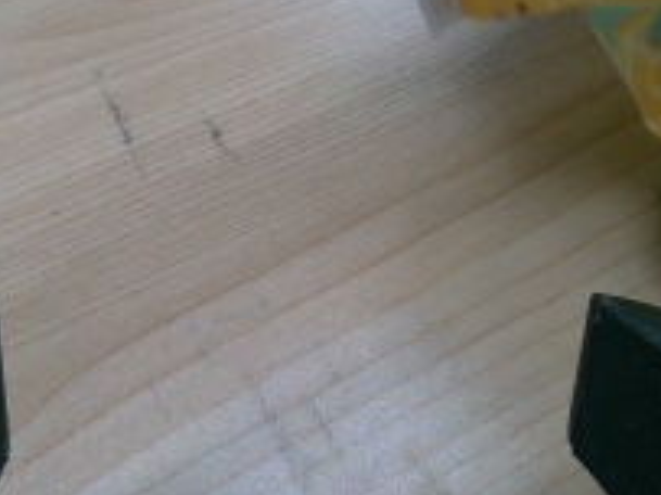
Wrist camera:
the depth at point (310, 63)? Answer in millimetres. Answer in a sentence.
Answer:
The range from the camera to point (310, 63) is 194mm.
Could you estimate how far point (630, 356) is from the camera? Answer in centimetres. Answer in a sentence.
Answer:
Along the camera's viewing axis, point (630, 356) is 9.2cm out.
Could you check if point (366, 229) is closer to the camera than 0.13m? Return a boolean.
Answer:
False
